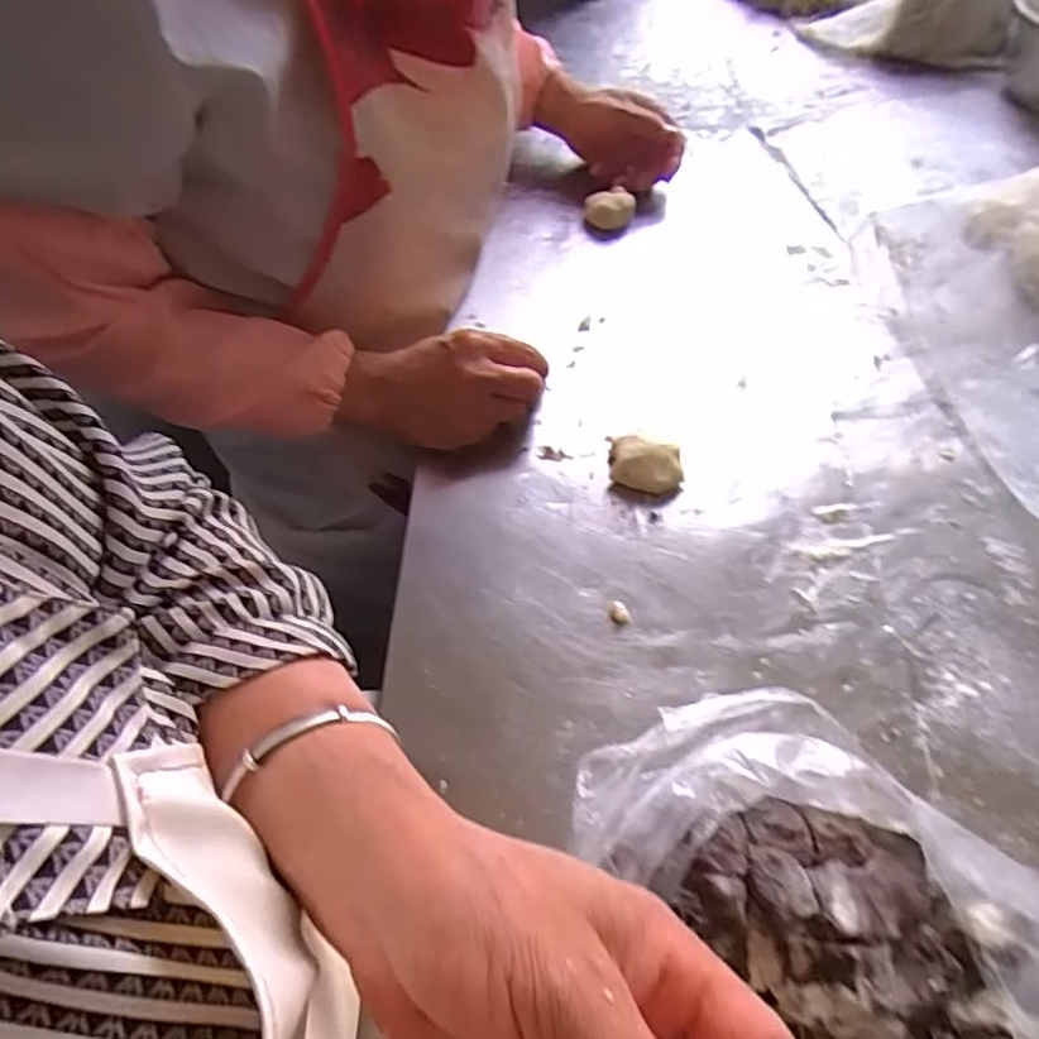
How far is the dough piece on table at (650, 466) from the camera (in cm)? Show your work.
Edges: (608, 466), (682, 466)
True size ≈ 4.9 cm
Size in the image = 682 − 608 = 74 px
Focal length ≈ 700 px
Distance from the camera = focal length × true size ÷ size in the image = 700 × 4.9 ÷ 74 = 46.4 cm
